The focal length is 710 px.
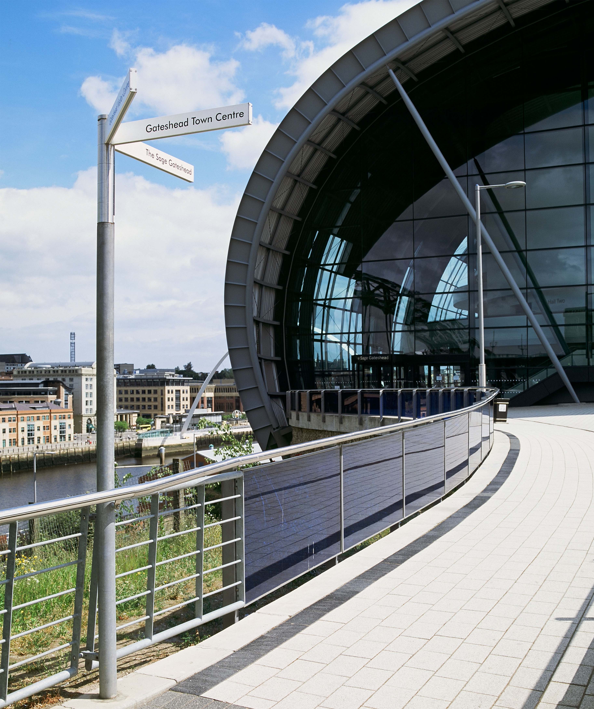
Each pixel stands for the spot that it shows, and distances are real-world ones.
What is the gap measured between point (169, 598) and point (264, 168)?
2630 cm

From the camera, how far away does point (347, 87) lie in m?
29.2

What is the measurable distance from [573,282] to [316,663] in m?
29.2

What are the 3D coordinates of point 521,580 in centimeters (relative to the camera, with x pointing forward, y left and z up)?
(570, -182, -182)

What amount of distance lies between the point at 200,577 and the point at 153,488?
39.0 inches

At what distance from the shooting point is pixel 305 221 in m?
34.1

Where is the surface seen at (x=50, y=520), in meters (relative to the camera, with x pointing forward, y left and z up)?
(15.02, 5.26, -3.53)

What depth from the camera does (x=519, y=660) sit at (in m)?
4.09

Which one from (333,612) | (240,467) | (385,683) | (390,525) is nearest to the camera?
(385,683)

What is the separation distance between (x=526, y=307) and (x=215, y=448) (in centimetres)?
1542

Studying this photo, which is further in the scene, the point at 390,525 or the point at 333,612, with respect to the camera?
the point at 390,525

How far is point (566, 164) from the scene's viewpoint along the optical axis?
31.0 meters

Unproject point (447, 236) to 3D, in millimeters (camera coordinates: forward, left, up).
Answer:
(31906, -6821, 5353)

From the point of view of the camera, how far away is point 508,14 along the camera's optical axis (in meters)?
29.7

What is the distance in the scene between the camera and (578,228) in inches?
1204

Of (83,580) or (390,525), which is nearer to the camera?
(83,580)

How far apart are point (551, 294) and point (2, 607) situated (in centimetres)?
2970

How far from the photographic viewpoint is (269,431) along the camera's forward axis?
31344 mm

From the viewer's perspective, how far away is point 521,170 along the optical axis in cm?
3147

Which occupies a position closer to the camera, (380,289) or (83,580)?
(83,580)

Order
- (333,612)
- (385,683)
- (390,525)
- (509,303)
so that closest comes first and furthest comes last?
1. (385,683)
2. (333,612)
3. (390,525)
4. (509,303)

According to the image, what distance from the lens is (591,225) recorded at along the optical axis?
100 feet

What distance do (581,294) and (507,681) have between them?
29.0 meters
